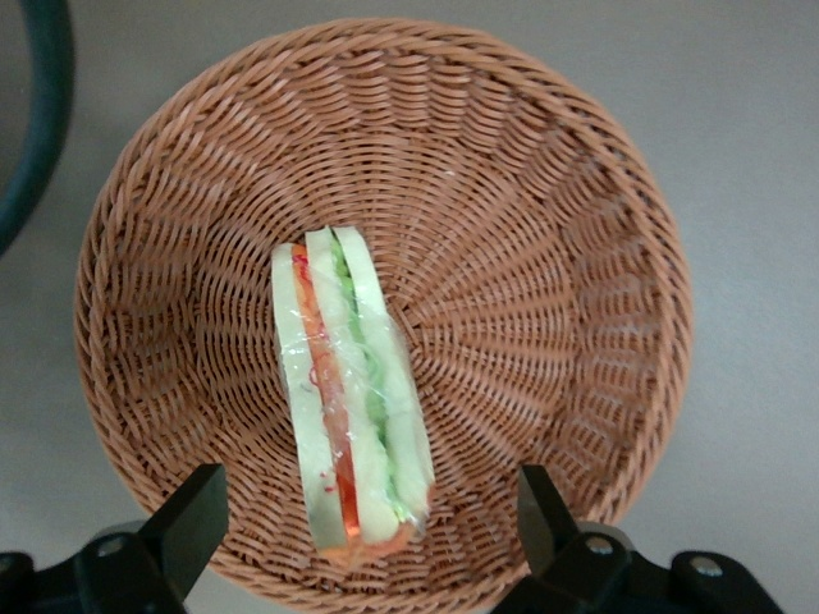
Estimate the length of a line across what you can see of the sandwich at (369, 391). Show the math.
Real span ≈ 5.2 cm
Edge pixels: (289, 406), (414, 384)
Apparent span = √((414 - 289)² + (406 - 384)²) = 127 px
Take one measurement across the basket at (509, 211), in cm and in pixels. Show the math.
Real span ≈ 28.9 cm
Edge pixels: (76, 315), (690, 315)
Apparent span = 690 - 76 = 614 px
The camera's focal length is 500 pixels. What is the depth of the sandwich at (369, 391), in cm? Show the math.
Depth = focal length · real span / apparent span = 500 · 5.2 / 127 = 20.5 cm
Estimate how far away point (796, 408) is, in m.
0.295
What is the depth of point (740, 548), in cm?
31.0
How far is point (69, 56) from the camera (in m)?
0.268
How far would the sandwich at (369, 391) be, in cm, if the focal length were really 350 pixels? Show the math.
Depth = focal length · real span / apparent span = 350 · 5.2 / 127 = 14.3 cm
